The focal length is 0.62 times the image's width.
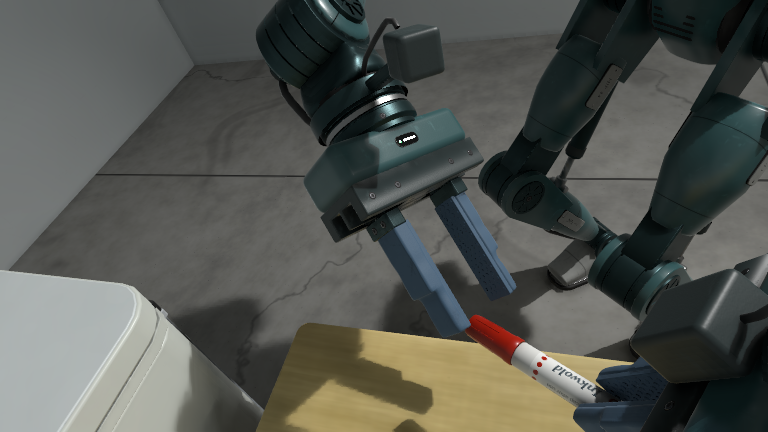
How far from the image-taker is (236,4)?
2.38 metres

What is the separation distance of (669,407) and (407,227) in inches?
6.39

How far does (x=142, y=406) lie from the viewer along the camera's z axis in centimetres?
35.3

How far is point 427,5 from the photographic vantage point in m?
2.14

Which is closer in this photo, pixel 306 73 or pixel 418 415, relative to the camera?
pixel 306 73

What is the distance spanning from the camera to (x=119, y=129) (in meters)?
2.30

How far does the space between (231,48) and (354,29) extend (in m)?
2.53

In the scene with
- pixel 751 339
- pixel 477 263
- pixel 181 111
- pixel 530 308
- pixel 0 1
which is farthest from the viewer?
pixel 181 111

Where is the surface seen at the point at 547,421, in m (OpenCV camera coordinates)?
(0.115, 0.145, 0.342)

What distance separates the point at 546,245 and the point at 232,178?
1.22 meters

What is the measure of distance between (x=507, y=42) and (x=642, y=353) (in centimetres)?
216.0

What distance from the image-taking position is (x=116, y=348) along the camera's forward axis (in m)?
0.33

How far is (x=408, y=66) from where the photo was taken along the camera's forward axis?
24.2 cm

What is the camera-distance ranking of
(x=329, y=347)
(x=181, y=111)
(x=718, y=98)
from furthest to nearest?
(x=181, y=111) → (x=718, y=98) → (x=329, y=347)

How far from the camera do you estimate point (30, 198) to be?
6.305 ft

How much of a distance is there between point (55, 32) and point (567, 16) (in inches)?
83.33

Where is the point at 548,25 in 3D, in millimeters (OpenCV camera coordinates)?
(702, -813, 2069)

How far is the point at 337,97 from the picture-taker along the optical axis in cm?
29.6

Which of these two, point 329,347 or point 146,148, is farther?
point 146,148

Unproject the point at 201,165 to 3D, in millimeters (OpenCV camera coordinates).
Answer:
(-766, -212, 2034)

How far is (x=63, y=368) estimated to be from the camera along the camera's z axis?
12.87 inches

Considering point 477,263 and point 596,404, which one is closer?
point 596,404

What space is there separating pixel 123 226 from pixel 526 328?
60.40 inches
